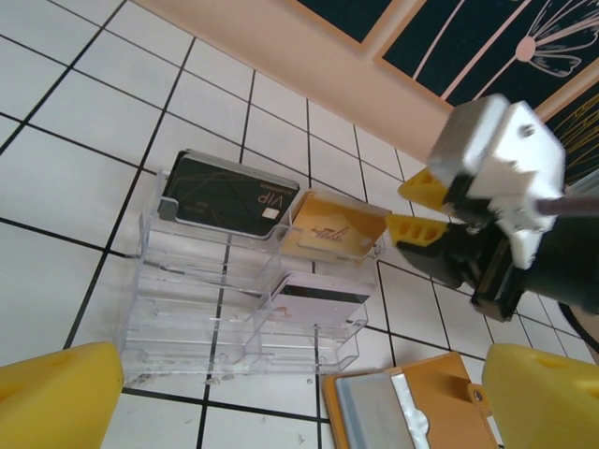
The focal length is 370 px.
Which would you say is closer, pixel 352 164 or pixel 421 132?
pixel 352 164

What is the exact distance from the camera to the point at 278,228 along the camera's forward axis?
0.286m

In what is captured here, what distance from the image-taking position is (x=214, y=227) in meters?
0.269

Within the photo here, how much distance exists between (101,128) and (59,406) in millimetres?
347

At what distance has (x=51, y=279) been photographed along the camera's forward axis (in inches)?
10.23

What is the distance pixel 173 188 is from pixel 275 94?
0.387 m

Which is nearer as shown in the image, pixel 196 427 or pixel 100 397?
pixel 100 397

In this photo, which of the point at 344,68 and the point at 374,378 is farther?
the point at 344,68

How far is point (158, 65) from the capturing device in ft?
1.522

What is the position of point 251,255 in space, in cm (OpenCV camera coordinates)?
(-4.6, 2.9, 37.0)

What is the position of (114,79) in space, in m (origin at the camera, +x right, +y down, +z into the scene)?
(-0.203, -0.163, 0.407)

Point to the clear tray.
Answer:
[187,318]

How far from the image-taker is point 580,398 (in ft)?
0.214

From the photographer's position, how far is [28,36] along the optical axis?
37.7 centimetres

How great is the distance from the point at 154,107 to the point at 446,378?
0.425 m

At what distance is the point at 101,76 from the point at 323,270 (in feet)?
1.058

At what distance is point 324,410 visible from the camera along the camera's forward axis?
1.033 feet

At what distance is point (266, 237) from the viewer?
0.289 m
